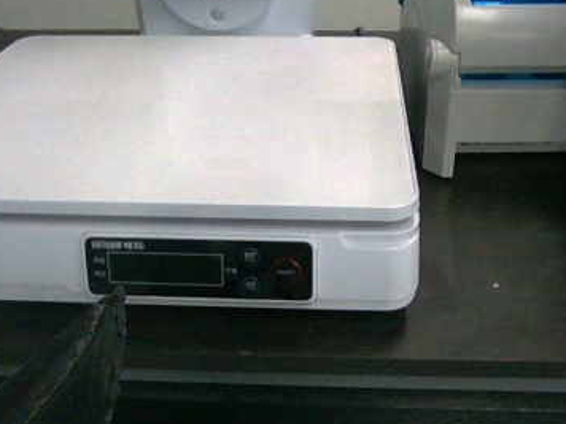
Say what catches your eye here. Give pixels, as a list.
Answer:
- scale (151, 113)

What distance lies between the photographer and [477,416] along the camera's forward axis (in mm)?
401

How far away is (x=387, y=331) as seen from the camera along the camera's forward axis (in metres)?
0.398

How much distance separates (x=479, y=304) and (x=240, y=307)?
153 millimetres

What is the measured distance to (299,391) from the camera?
399 millimetres

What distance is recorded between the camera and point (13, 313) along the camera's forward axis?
0.421 metres

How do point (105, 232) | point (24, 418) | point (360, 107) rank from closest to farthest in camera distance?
1. point (24, 418)
2. point (105, 232)
3. point (360, 107)

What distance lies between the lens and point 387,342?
390 mm

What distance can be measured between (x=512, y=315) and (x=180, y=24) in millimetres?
445

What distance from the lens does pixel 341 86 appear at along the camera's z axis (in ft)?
1.624

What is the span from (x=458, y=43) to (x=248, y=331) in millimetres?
260

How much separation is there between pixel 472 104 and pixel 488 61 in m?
0.037

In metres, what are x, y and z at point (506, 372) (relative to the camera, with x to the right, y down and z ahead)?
(0.132, 0.095, 0.379)

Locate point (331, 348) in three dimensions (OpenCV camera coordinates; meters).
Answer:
(0.030, 0.081, 0.387)

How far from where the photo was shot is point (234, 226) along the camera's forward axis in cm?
36.9

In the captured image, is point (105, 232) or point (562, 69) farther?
point (562, 69)

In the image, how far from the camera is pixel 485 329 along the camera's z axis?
0.396 m

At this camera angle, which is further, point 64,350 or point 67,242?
point 67,242
